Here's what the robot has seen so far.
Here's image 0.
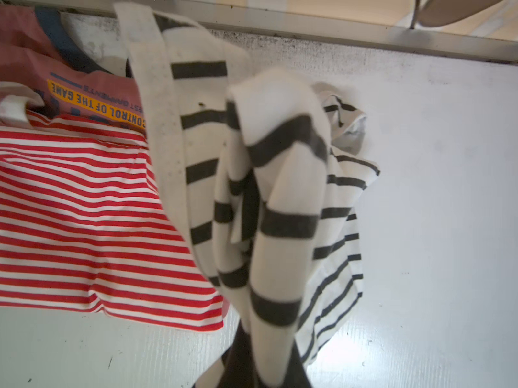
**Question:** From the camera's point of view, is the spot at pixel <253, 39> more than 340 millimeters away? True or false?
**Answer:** False.

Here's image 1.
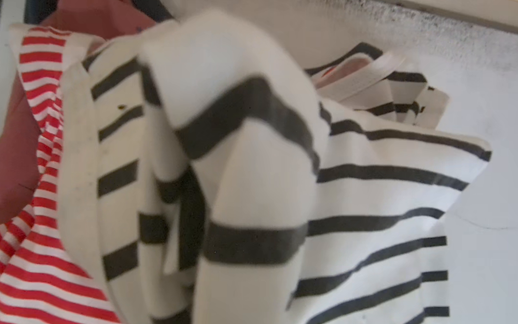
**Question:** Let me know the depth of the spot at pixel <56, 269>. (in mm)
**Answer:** 162 millimeters.

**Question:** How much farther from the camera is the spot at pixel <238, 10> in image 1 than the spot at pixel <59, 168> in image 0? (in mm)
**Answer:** 71 millimeters.

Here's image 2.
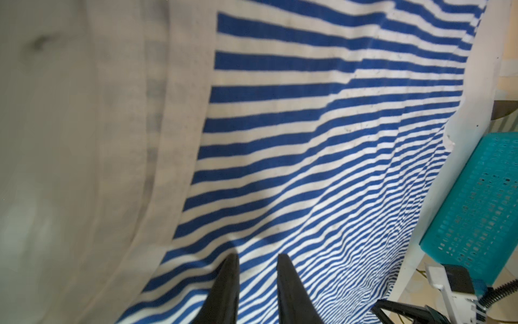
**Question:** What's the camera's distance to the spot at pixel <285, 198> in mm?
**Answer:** 104 millimeters.

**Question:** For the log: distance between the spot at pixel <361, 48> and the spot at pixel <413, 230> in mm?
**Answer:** 384 millimeters.

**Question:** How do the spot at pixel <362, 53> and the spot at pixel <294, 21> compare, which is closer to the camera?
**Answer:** The spot at pixel <294, 21>.

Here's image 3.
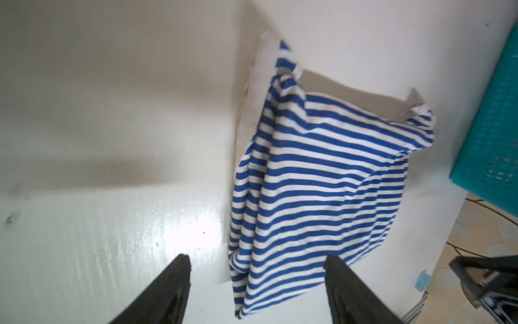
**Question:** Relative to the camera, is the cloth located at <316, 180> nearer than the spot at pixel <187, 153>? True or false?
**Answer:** False.

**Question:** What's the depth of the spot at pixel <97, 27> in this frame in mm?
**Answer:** 86 millimeters.

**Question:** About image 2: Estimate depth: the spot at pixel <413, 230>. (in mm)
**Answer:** 333 millimeters.

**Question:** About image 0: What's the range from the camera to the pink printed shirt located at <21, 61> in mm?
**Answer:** 195 millimeters.

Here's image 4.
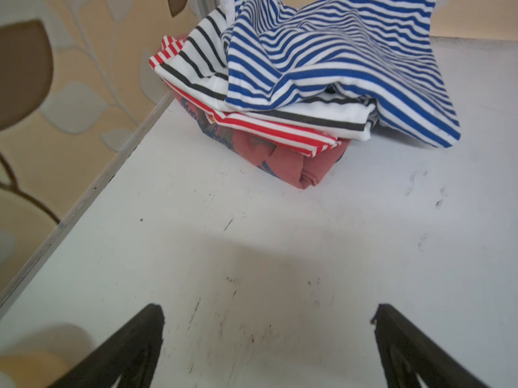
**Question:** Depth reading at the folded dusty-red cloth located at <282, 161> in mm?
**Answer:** 190 millimeters.

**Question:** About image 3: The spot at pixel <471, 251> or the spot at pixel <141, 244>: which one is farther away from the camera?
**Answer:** The spot at pixel <471, 251>.

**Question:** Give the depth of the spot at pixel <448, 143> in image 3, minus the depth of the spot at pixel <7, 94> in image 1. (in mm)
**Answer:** 97 millimeters.

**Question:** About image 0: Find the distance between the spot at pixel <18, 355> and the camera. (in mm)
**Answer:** 239 millimeters.

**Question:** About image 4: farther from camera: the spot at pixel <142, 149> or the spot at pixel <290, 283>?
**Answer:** The spot at pixel <142, 149>.

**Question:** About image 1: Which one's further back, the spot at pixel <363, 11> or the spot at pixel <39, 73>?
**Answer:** The spot at pixel <363, 11>.

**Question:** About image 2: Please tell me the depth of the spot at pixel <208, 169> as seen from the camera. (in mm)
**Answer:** 75 millimeters.

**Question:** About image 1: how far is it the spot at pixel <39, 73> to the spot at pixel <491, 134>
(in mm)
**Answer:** 329 millimeters.

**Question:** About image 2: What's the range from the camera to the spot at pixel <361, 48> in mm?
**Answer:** 85 millimeters.

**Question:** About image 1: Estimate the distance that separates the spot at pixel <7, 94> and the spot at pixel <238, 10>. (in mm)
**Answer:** 179 millimeters.

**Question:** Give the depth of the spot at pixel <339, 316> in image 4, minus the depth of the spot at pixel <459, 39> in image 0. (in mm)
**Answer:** -98 millimeters.

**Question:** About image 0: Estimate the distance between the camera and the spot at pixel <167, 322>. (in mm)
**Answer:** 185 millimeters.

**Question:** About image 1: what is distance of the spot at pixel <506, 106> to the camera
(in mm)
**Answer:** 291 millimeters.

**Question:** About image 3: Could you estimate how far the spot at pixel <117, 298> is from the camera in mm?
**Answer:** 126 millimeters.

